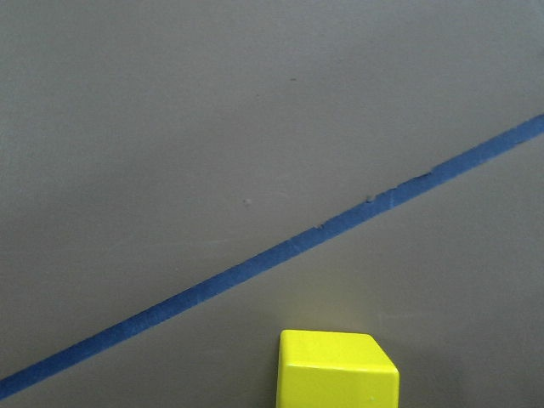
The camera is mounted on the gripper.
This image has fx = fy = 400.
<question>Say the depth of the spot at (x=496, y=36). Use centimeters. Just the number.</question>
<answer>21.5</answer>
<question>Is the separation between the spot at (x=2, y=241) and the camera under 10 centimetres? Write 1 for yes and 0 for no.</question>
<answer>0</answer>
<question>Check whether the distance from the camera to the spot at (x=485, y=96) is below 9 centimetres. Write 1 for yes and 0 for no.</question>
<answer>0</answer>
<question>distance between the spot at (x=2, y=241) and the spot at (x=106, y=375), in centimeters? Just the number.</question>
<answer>9.1</answer>
